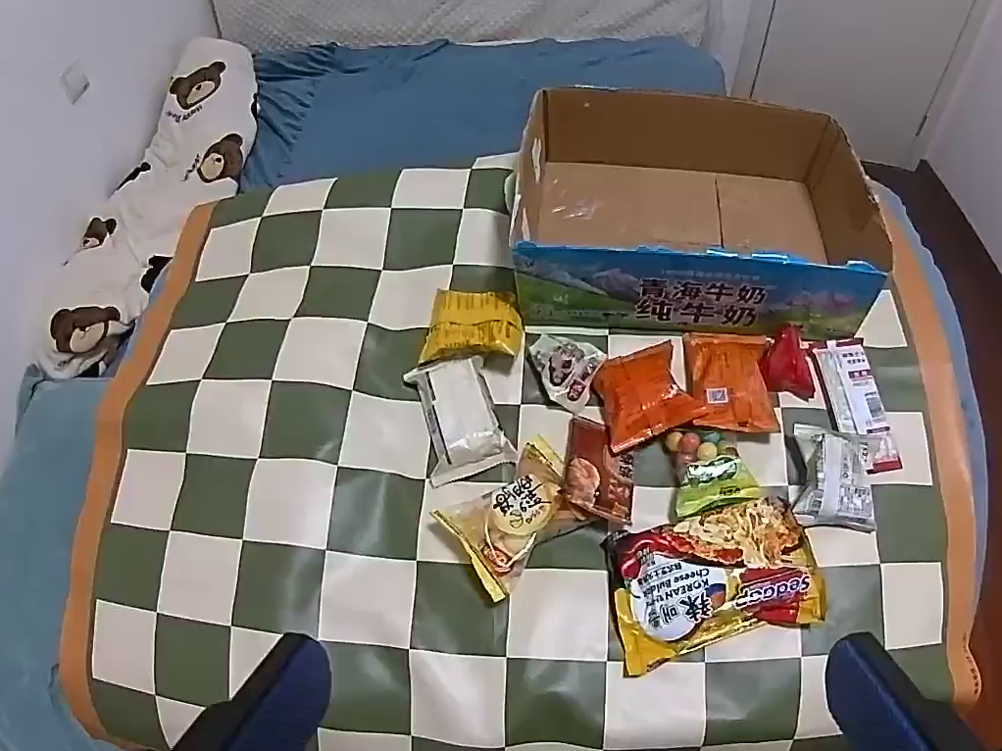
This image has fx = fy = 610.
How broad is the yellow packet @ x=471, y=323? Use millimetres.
75
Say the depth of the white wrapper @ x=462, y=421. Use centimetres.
44.4
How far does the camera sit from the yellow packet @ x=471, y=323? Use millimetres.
466
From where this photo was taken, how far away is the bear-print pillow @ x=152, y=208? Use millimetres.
872
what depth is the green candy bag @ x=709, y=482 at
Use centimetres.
42.7
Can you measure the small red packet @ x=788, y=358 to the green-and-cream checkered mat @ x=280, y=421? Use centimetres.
40.0
